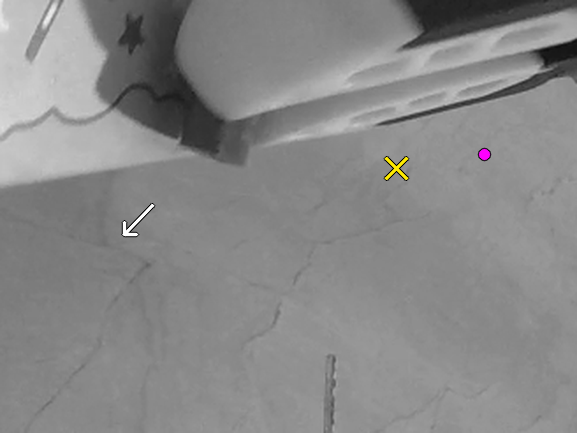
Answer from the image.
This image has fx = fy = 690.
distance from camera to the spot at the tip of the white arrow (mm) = 249
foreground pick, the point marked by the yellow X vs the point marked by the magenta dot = point marked by the yellow X
